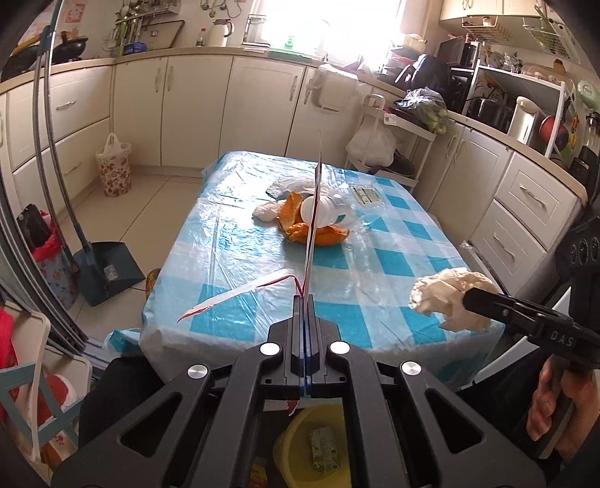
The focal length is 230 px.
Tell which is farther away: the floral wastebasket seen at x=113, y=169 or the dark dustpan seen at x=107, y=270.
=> floral wastebasket
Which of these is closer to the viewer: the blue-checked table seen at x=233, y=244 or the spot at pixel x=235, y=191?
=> blue-checked table seen at x=233, y=244
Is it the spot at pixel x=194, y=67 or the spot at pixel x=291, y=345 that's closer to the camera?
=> spot at pixel x=291, y=345
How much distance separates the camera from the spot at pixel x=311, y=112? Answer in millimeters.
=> 1073
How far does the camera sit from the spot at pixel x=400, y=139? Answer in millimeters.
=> 1142
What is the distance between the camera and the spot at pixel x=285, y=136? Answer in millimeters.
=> 1156
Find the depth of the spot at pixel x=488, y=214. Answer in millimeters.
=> 698
